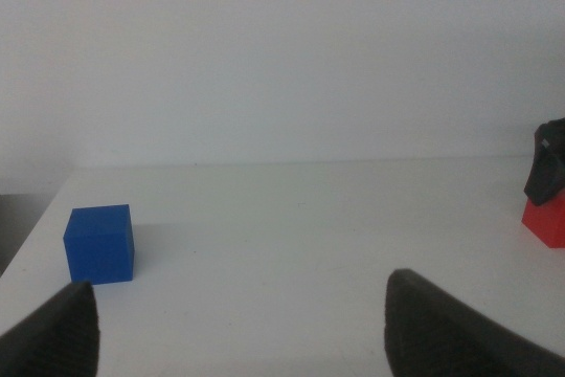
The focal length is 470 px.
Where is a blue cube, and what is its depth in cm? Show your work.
Pixel: (99, 243)
Endpoints: (95, 207), (102, 283)
Size in pixels = sqrt((102 - 95)**2 + (283 - 207)**2) = 76 px
Actual size ~ 6.7 cm
Distance from the camera = focal length * actual size / size in pixels = 470 * 6.7 / 76 = 41.4 cm
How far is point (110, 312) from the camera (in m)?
0.391
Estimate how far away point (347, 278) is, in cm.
42.0
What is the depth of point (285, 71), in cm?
59.9
